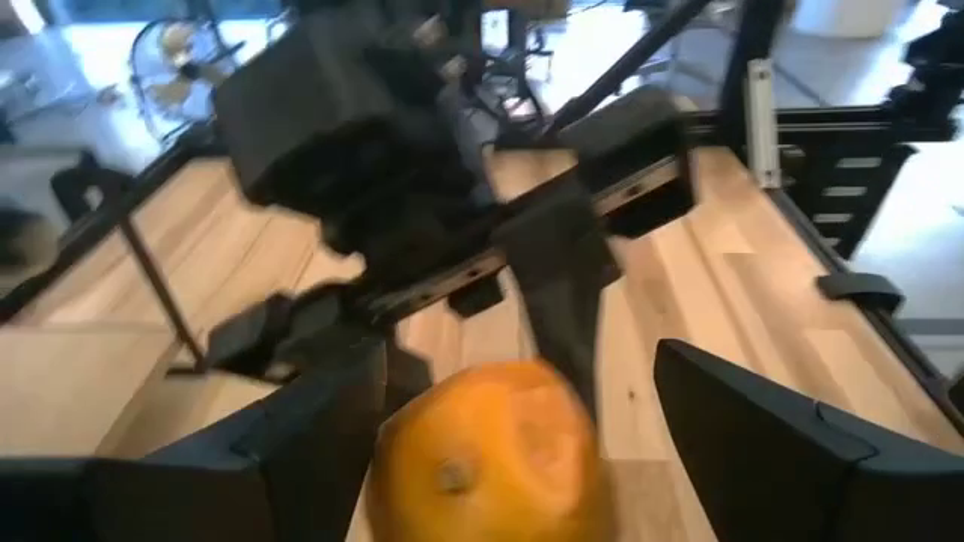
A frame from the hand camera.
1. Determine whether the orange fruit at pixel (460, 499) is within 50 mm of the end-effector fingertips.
yes
